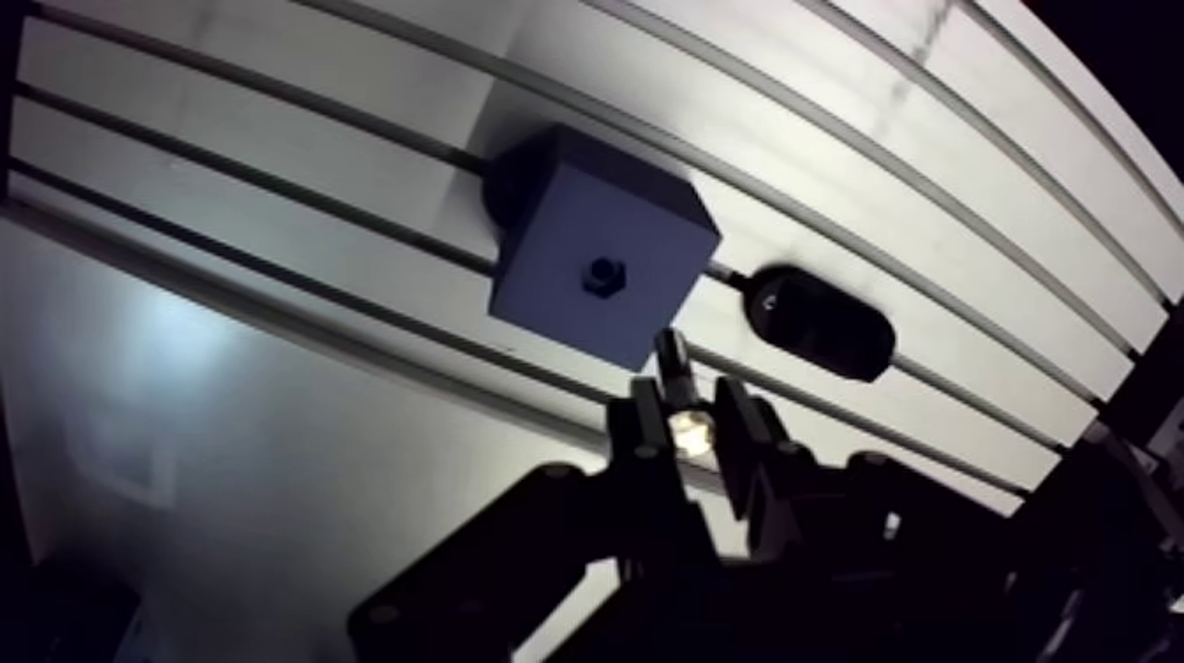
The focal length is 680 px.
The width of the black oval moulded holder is 0.045 m.
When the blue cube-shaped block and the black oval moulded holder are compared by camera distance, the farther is the black oval moulded holder.
